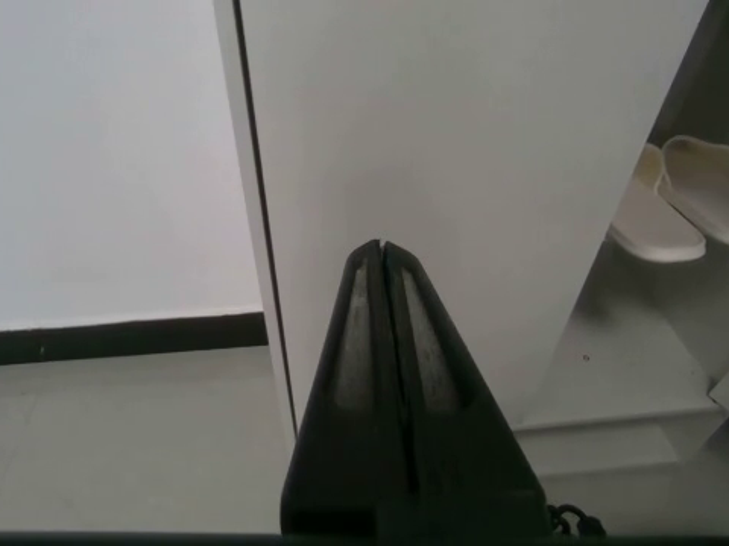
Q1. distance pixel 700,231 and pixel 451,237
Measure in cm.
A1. Somewhere around 30.5 centimeters.

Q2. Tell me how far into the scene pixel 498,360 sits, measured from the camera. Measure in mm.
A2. Approximately 511 millimeters.

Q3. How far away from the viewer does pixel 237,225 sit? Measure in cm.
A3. About 72.0 centimeters.

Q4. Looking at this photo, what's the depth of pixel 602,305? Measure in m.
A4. The camera is 0.770 meters from pixel 602,305.

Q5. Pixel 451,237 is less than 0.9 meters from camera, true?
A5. yep

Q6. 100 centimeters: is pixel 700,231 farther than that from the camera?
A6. nope

